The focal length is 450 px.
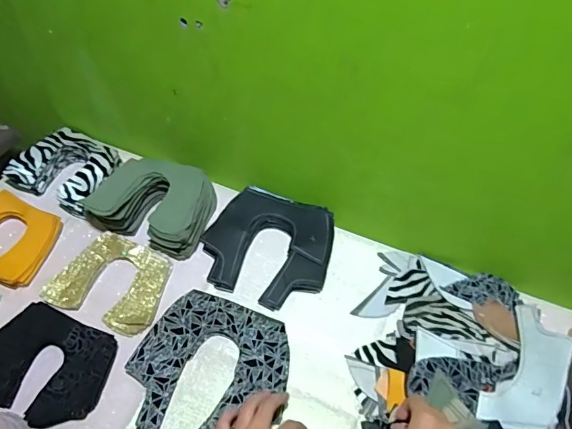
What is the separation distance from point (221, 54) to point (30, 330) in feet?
1.493

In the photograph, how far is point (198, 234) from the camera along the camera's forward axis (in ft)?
2.348

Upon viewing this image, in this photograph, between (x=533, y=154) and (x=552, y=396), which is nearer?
(x=552, y=396)

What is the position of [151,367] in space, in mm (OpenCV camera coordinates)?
(-173, 196, 581)

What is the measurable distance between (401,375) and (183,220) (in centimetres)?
37.2

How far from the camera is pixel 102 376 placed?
0.574 metres

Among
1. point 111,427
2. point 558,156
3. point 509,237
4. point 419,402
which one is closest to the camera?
point 419,402

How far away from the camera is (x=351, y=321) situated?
2.173 feet

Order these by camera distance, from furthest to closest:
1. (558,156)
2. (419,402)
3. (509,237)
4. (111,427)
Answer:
(509,237) > (558,156) > (111,427) > (419,402)

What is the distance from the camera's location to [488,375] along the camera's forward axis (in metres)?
0.585

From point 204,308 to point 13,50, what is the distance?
0.619 metres

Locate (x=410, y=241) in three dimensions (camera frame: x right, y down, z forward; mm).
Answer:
(196, 42, 722)

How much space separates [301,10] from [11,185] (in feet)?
1.827

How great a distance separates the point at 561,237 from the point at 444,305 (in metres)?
0.207

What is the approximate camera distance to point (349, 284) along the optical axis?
0.702 meters

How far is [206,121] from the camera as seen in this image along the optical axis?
2.402ft

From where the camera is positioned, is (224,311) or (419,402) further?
(224,311)

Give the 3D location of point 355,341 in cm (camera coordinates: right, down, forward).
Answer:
(9.6, 17.8, 63.9)

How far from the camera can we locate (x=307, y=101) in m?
0.611

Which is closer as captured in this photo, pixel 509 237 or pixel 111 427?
pixel 111 427

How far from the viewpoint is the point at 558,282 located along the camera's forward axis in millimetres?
732

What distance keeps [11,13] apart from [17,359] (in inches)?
22.49

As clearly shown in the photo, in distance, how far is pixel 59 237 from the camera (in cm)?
72.2
